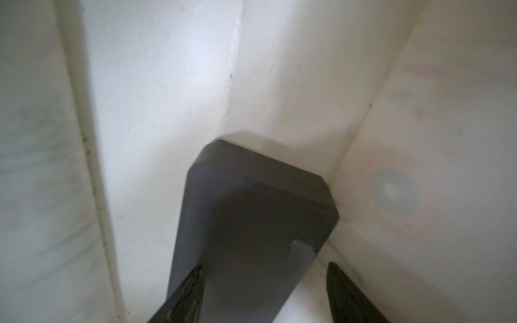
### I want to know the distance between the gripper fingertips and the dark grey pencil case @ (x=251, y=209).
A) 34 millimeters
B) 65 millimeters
A

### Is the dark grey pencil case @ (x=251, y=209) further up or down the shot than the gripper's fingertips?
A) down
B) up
B

